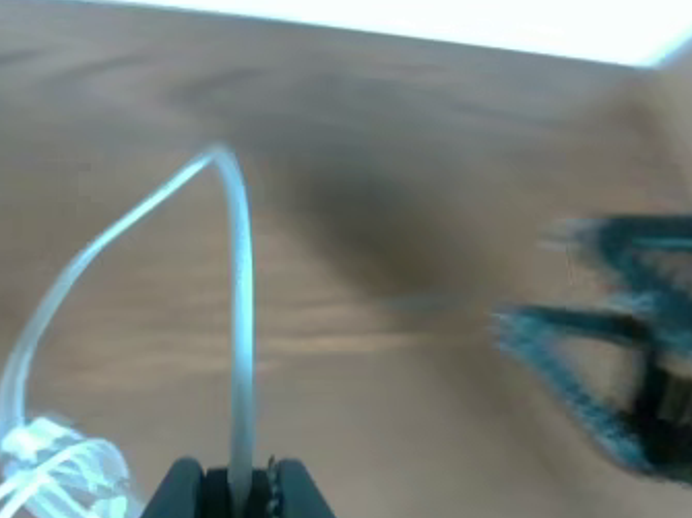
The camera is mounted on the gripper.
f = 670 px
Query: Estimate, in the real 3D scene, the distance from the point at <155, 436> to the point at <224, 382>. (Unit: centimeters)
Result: Roughly 6.7 cm.
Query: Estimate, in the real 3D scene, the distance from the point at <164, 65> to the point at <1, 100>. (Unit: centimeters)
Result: Roughly 15.2 cm.
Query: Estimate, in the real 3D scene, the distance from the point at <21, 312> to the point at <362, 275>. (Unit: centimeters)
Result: Roughly 29.2 cm.
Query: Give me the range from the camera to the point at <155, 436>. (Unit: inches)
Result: 17.8 in or so.
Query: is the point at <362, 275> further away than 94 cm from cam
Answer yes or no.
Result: no
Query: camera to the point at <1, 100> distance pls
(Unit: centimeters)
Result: The camera is 49.0 cm from the point at <1, 100>.
